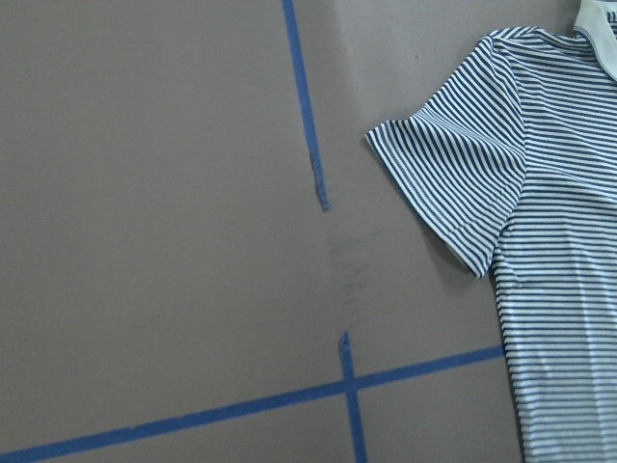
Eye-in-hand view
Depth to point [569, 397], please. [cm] 40.5 centimetres from the camera.
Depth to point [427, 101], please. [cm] 43.3 centimetres from the camera.
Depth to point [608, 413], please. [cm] 41.0 centimetres from the camera.
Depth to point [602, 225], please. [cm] 44.6 centimetres from the camera.
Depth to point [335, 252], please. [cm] 38.5 centimetres from the camera.
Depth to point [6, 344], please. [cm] 32.1 centimetres from the camera.
